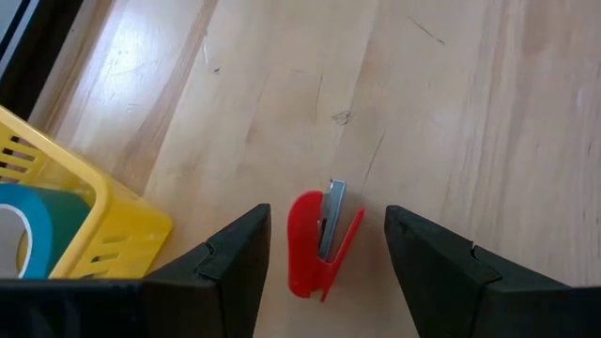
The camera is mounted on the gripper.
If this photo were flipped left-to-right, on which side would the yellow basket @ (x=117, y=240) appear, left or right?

right

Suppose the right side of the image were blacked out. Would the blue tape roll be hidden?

no

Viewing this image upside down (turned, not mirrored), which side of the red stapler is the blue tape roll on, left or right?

right

